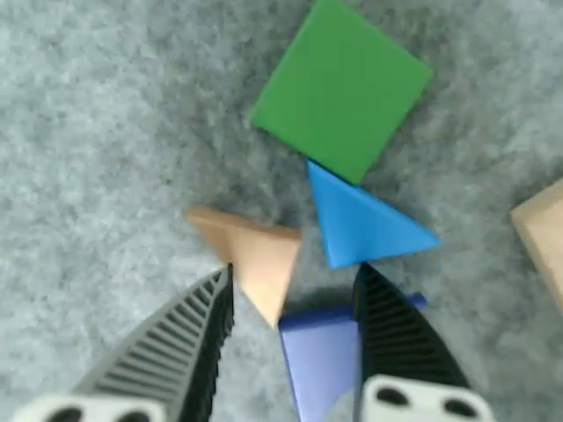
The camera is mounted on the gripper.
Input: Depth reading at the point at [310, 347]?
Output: 0.131 m
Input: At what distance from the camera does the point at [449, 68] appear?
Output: 0.109 m
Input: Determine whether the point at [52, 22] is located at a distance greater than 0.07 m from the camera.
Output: yes
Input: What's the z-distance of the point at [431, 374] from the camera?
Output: 0.081 m
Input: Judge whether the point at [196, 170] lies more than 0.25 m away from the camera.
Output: no
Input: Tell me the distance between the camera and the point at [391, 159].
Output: 0.119 m
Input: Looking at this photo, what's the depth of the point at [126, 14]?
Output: 0.108 m
